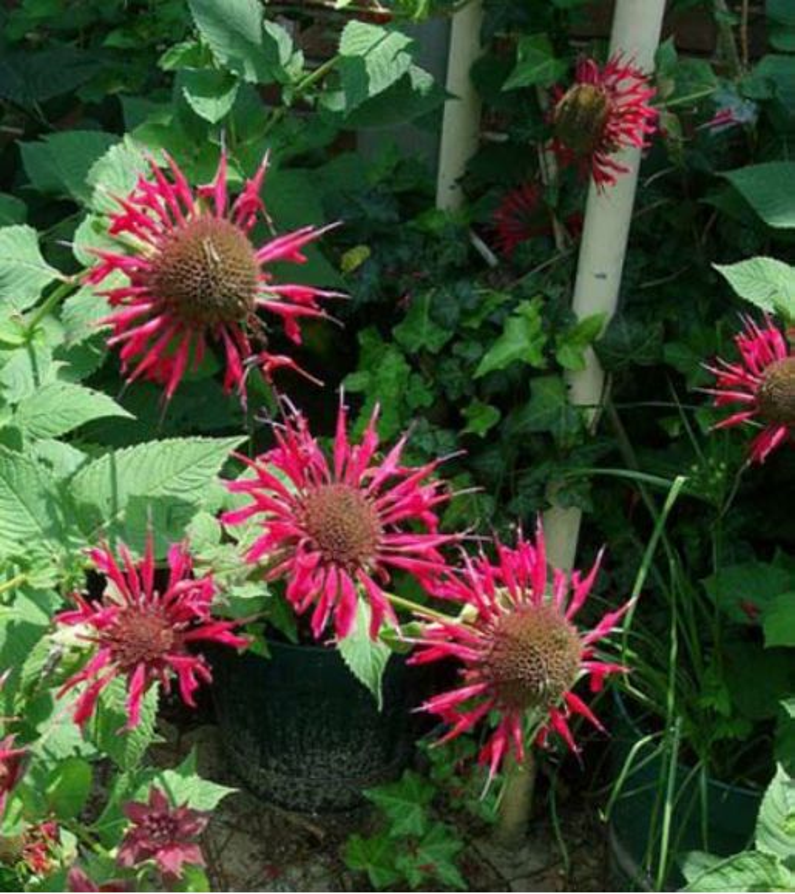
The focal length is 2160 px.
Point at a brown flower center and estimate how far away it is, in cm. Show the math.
Pixel: (207, 272)
Edge pixels: (189, 221), (224, 321)
Apparent size = sqrt((224 - 189)^2 + (321 - 221)^2) = 106 px
Actual size: about 3.1 cm
Depth = focal length * actual size / apparent size = 2160 * 3.1 / 106 = 63.2 cm
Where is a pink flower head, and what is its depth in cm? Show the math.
Pixel: (516, 650)
Edge pixels: (491, 774), (537, 530)
Apparent size = sqrt((537 - 491)^2 + (774 - 530)^2) = 248 px
Actual size: about 7.6 cm
Depth = focal length * actual size / apparent size = 2160 * 7.6 / 248 = 66.2 cm
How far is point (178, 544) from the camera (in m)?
0.66
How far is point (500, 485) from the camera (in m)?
0.90
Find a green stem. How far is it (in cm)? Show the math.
Pixel: (417, 609)
Edge pixels: (385, 595), (453, 619)
Apparent size = sqrt((453 - 385)^2 + (619 - 595)^2) = 72 px
Actual size: about 2.2 cm
Depth = focal length * actual size / apparent size = 2160 * 2.2 / 72 = 66.0 cm
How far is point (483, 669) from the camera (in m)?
0.66
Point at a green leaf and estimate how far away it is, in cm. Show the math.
Pixel: (148, 476)
Edge pixels: (74, 499), (243, 439)
Apparent size = sqrt((243 - 74)^2 + (499 - 439)^2) = 179 px
Actual size: about 5.5 cm
Depth = focal length * actual size / apparent size = 2160 * 5.5 / 179 = 66.4 cm
